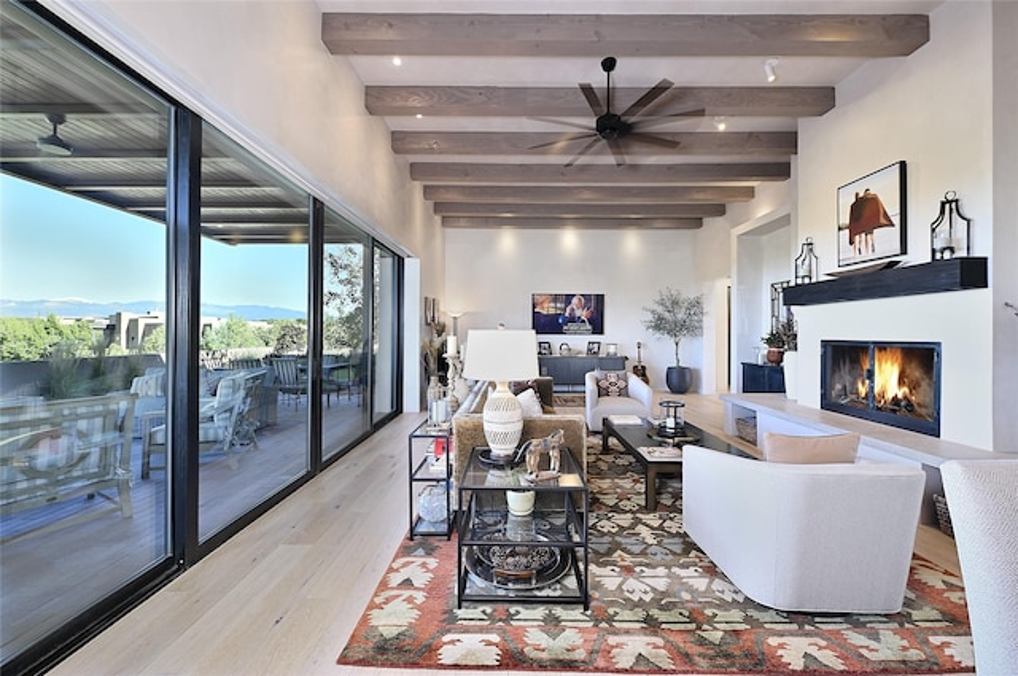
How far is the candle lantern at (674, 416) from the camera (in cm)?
407.8
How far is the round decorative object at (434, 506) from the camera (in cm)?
311.5
